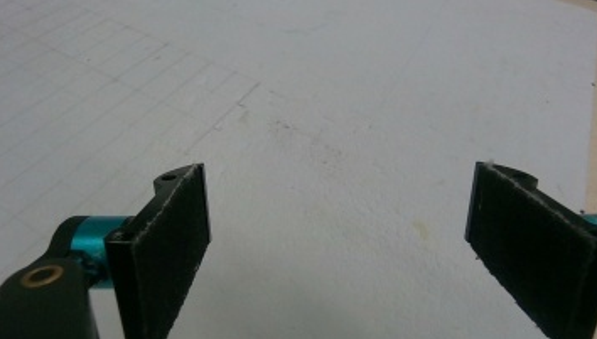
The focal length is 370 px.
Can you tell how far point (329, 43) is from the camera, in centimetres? Approximately 27.2 cm.
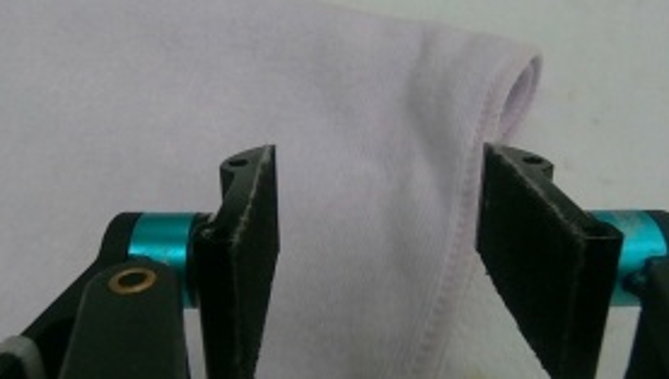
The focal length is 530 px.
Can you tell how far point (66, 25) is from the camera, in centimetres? Approximately 22.0 cm.
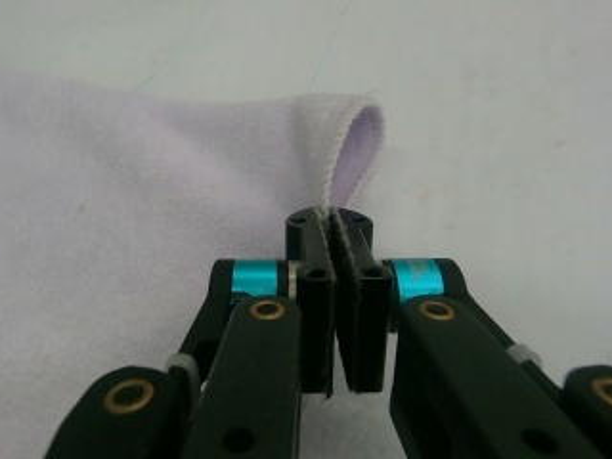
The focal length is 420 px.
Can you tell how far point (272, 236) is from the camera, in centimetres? Approximately 12.1 cm.
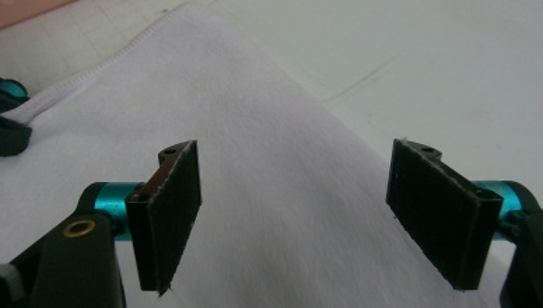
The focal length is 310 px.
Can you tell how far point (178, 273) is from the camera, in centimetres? Approximately 14.6 cm.
